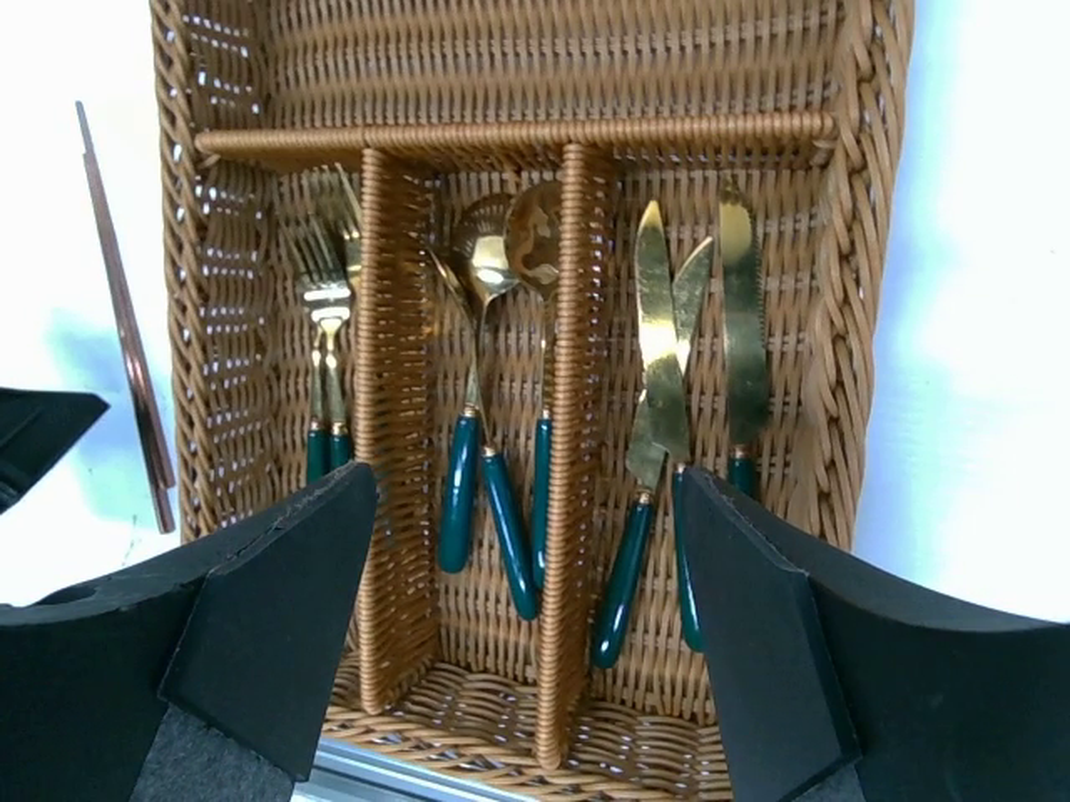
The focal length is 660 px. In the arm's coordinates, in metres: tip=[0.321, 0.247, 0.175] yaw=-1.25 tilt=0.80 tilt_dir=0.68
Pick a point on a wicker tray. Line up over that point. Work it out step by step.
Wicker tray: at (447, 101)
Spot straight below the gripper: (651, 398)
Gap right in the image ≈ -0.097 m
Gap up in the image ≈ 0.131 m
Image right, in the arm's axes = (cos(yaw), sin(yaw)) = (cos(-1.25), sin(-1.25)) = (0.315, -0.949)
Image up, in the arm's axes = (-sin(yaw), cos(yaw)) = (0.949, 0.315)
Move = gap right · image right + gap up · image up = -0.097 · (0.315, -0.949) + 0.131 · (0.949, 0.315) = (0.094, 0.133) m
Target = tip + move = (0.321, 0.247) + (0.094, 0.133) = (0.415, 0.380) m
Length of the move = √(0.094² + 0.133²) = 0.163 m
Lined up to begin with (within 0.02 m)? 0.163 ≥ 0.02, so no
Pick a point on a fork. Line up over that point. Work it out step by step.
Fork: at (325, 291)
Spot straight below the gripper: (651, 398)
Gap right in the image ≈ -0.165 m
Gap up in the image ≈ 0.045 m
Image right, in the arm's axes = (cos(yaw), sin(yaw)) = (cos(-1.25), sin(-1.25)) = (0.315, -0.949)
Image up, in the arm's axes = (-sin(yaw), cos(yaw)) = (0.949, 0.315)
Move = gap right · image right + gap up · image up = -0.165 · (0.315, -0.949) + 0.045 · (0.949, 0.315) = (-0.009, 0.171) m
Target = tip + move = (0.321, 0.247) + (-0.009, 0.171) = (0.312, 0.418) m
Length of the move = √((-0.009)² + 0.171²) = 0.171 m
Lined up to begin with (within 0.02 m)? 0.171 ≥ 0.02, so no
